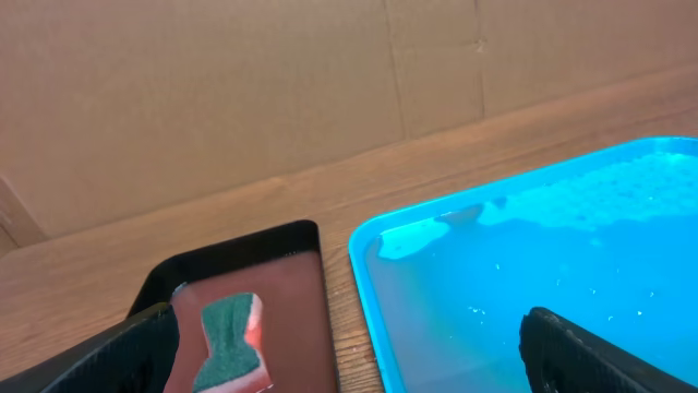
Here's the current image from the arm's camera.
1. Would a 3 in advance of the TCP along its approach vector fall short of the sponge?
yes
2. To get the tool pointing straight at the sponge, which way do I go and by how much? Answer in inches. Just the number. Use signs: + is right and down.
(-3.2, +5.9)
